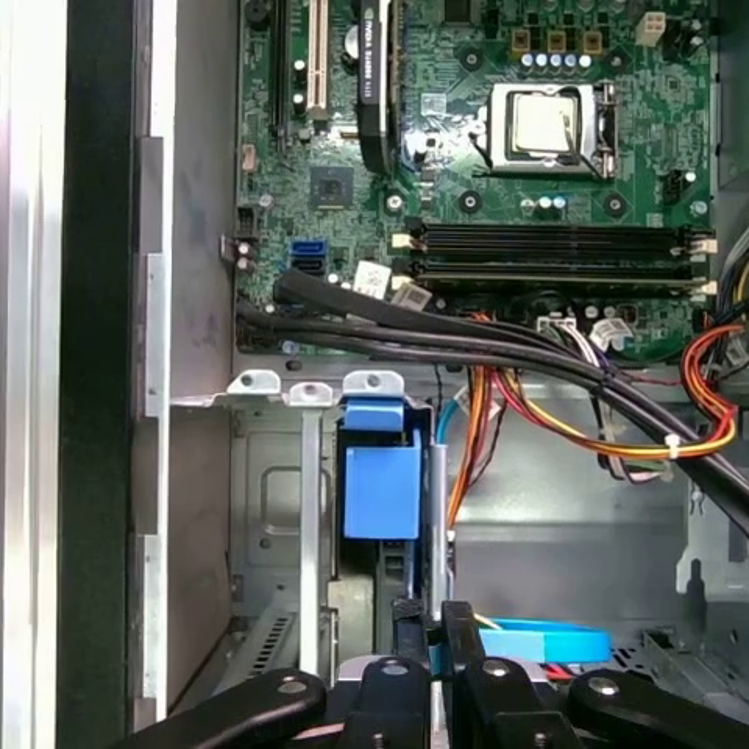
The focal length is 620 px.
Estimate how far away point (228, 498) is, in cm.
32.5
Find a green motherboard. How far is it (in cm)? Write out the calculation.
Pixel: (308, 186)
Edges: (238, 153), (710, 148)
Span in the image = √((710 − 238)² + (153 − 148)²) = 472 px
Actual span ≈ 24.7 cm
Depth = focal length × actual span / span in the image = 620 × 24.7 / 472 = 32.4 cm
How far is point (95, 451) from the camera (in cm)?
16.0
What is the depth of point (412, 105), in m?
0.32
